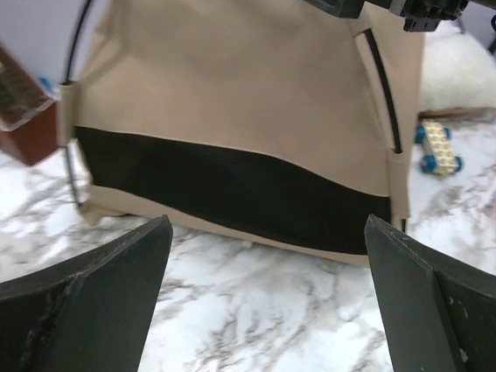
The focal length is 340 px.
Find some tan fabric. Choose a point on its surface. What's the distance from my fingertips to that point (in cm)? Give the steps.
Where the fingertips would meet: pixel (267, 226), depth: about 14.9 cm
Tan fabric: pixel (206, 56), depth: about 30.9 cm
Forward = object depth - fingertip depth = 30.9 - 14.9 = 16.0 cm
Right of the fingertips: about -6.2 cm
Down from the fingertips: about -13.4 cm
Distance = sqrt(forward^2 + right^2 + down^2) = sqrt(16.0^2 + (-6.2)^2 + (-13.4)^2) = 21.8 cm
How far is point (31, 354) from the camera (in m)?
0.068
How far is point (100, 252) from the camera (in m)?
0.103
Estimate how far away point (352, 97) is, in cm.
29.5
